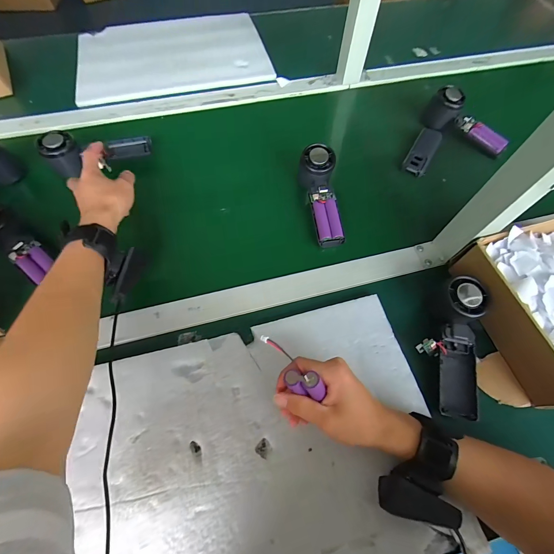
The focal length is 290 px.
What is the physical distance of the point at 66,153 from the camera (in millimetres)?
462

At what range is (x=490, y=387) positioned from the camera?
0.354m

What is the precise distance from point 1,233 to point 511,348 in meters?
0.680

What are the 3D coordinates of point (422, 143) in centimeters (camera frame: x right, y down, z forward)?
(26.3, -24.1, 51.8)

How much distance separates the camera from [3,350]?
226 mm

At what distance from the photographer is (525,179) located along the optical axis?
289mm

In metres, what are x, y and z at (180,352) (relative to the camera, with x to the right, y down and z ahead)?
(-0.119, 0.093, 0.356)

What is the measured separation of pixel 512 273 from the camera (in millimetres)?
348

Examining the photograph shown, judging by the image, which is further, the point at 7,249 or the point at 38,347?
the point at 7,249

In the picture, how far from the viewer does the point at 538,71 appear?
0.628m

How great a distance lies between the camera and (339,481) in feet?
1.012

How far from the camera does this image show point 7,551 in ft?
0.464

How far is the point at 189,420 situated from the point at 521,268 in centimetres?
43.6

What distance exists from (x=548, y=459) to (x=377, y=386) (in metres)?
0.197

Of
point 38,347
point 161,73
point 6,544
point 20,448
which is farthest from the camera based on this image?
point 161,73

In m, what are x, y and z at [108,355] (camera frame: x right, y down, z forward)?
(-0.185, 0.087, 0.316)

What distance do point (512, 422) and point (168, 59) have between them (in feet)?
2.969

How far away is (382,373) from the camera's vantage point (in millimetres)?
352

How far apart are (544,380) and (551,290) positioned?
0.335 feet

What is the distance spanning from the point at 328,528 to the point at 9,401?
12.12 inches

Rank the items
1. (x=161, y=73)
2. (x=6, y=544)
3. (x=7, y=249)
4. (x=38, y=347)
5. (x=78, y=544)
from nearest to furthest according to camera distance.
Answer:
(x=6, y=544), (x=38, y=347), (x=78, y=544), (x=7, y=249), (x=161, y=73)

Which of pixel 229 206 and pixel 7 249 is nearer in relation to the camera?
pixel 7 249

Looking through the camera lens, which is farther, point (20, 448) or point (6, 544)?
point (20, 448)
